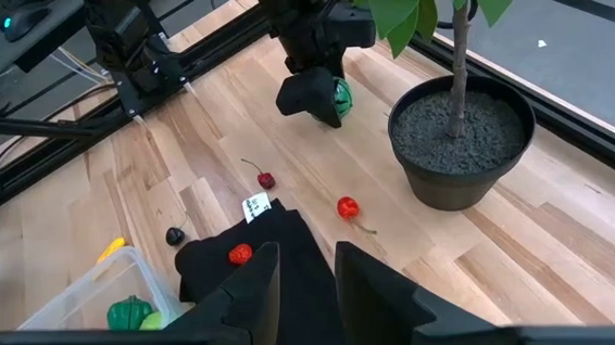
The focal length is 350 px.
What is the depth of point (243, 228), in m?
0.440
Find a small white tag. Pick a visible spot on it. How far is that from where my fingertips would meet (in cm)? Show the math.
Where the fingertips would meet: pixel (313, 255), depth ≈ 10.9 cm
Small white tag: pixel (255, 204), depth ≈ 45.9 cm
Forward = object depth - fingertip depth = 45.9 - 10.9 = 35.0 cm
Right of the fingertips ≈ -4.1 cm
Down from the fingertips ≈ -0.7 cm
Total distance = sqrt(forward^2 + right^2 + down^2) = sqrt(35.0^2 + (-4.1)^2 + (-0.7)^2) = 35.2 cm
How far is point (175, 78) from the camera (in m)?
0.627
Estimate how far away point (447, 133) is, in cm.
33.5
